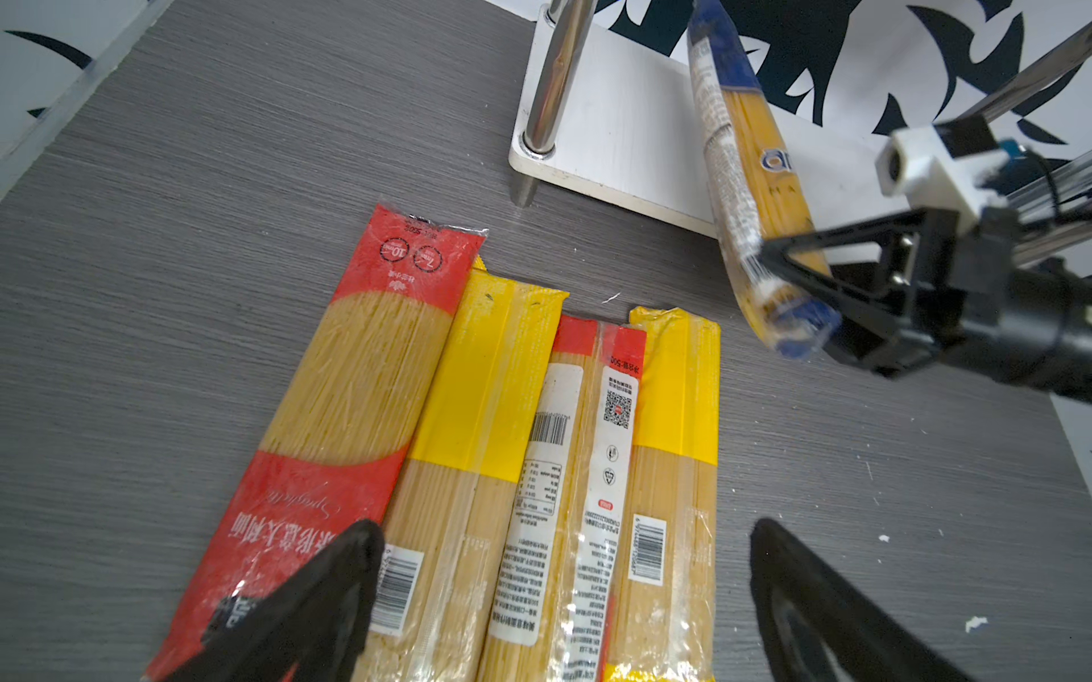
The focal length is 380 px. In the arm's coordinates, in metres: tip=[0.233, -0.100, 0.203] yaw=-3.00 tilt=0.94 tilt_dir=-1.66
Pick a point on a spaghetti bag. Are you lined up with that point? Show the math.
Spaghetti bag: at (320, 477)
Where the gripper would land if it went straight down: (472, 531)
Offset right in the image ≈ -0.089 m
Offset up in the image ≈ 0.028 m
Image right, in the arm's axes = (cos(yaw), sin(yaw)) = (cos(-3.00), sin(-3.00)) = (-0.990, -0.141)
Image up, in the arm's axes = (-sin(yaw), cos(yaw)) = (0.141, -0.990)
Move = offset right × image right + offset up × image up = -0.089 × (-0.990, -0.141) + 0.028 × (0.141, -0.990) = (0.092, -0.015) m
New position = tip + move = (0.233, -0.100) + (0.092, -0.015) = (0.325, -0.115) m
Length of the move = √(0.092² + (-0.015)²) = 0.093 m
Lined up (within 0.02 m)? 0.093 ≥ 0.02, so no
